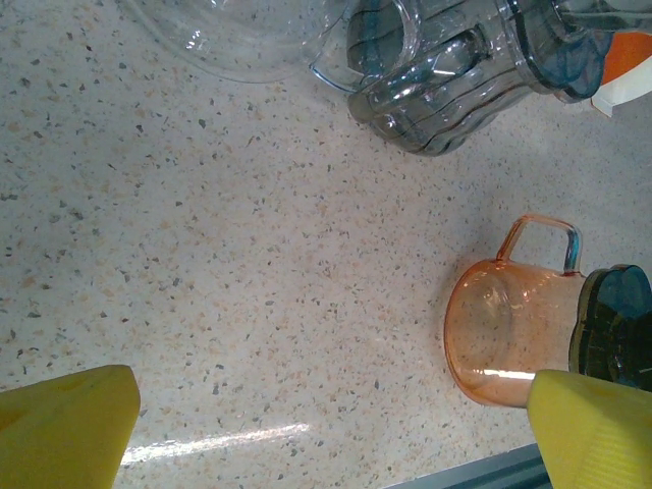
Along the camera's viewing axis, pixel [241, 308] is 19.3 cm out.
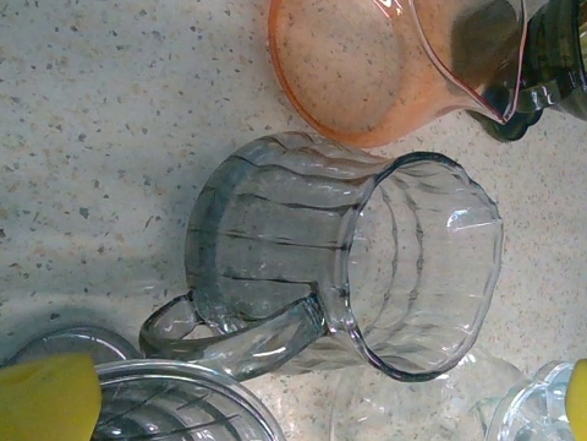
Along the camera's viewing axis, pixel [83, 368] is 9.3 cm out.
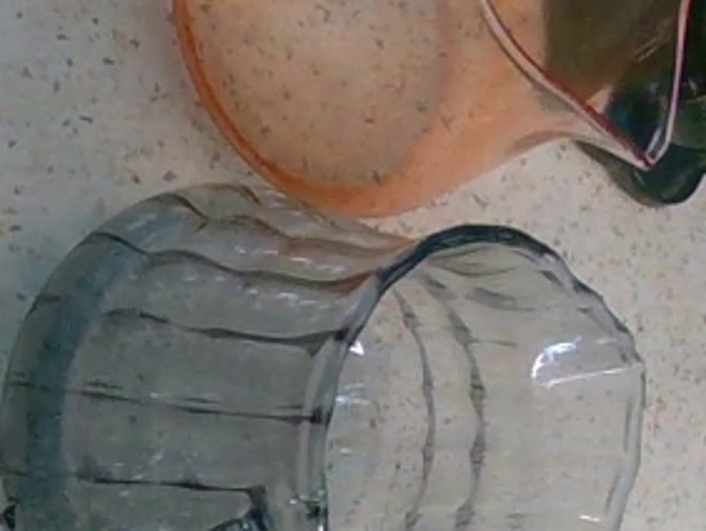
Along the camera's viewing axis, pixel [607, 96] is 22.5 cm out.
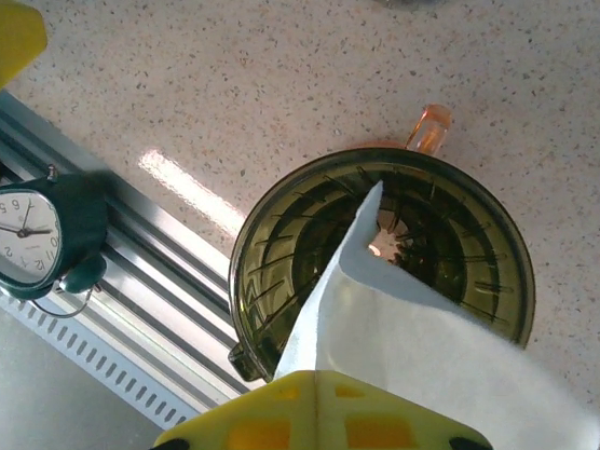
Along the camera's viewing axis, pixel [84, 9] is 31.3 cm out.
